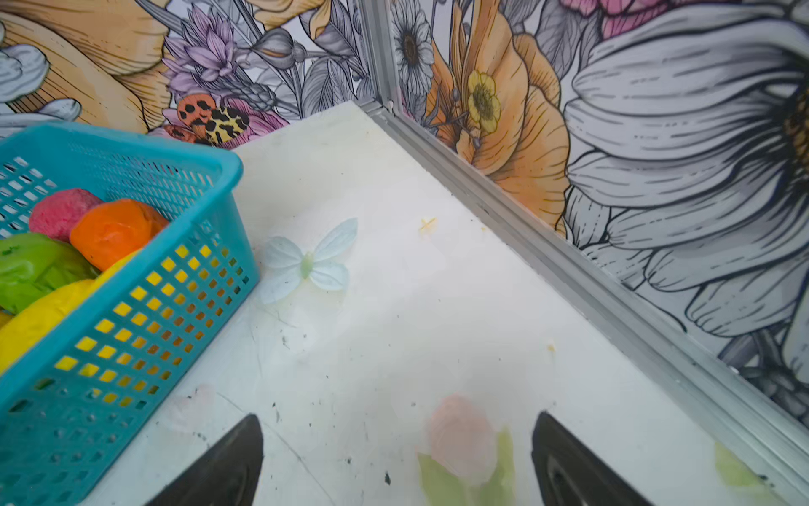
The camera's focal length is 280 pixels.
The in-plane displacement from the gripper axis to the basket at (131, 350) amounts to 0.16 meters left and 0.03 meters down.
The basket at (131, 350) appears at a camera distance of 0.18 meters.
